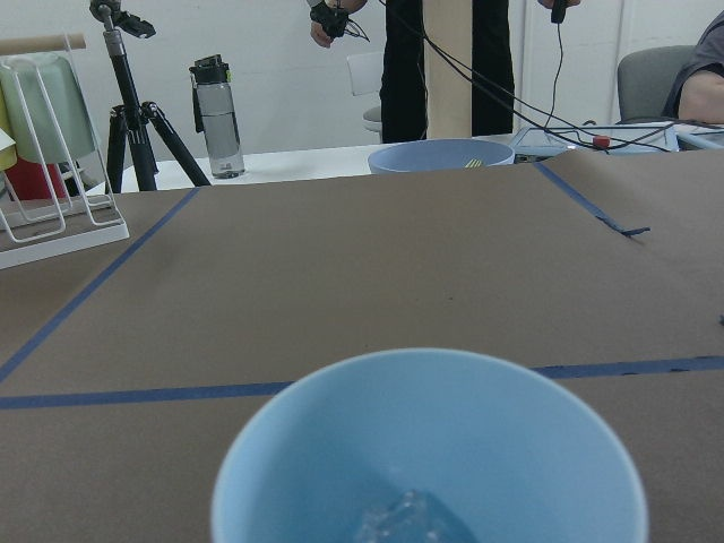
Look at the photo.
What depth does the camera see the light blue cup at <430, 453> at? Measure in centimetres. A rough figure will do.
14

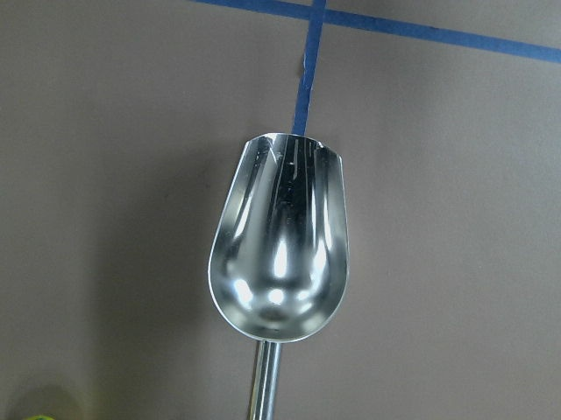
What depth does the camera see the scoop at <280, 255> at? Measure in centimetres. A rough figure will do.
29

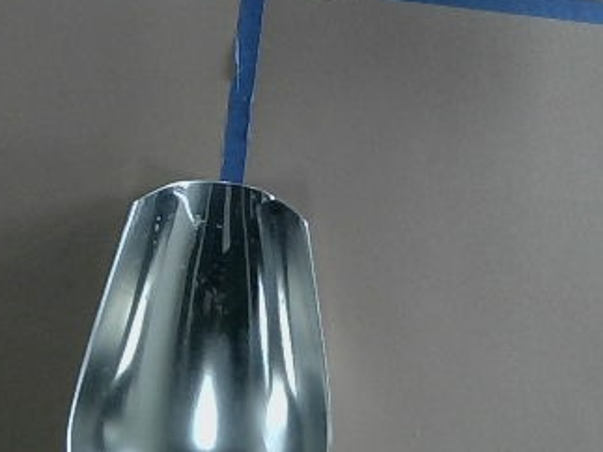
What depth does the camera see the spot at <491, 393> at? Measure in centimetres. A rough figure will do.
37

